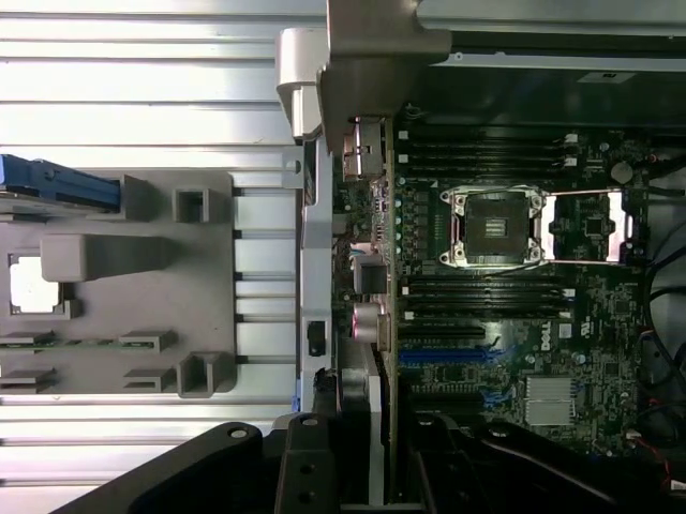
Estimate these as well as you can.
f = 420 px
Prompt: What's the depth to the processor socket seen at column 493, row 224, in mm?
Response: 379 millimeters

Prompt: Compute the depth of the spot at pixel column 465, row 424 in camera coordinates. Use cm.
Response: 38.7 centimeters

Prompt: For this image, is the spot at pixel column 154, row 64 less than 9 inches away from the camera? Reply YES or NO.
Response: NO

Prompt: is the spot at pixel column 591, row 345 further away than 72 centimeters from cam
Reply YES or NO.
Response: NO

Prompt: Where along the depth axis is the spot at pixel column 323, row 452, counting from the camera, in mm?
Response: 92 millimeters

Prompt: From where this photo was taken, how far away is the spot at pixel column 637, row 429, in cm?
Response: 39.2 centimeters

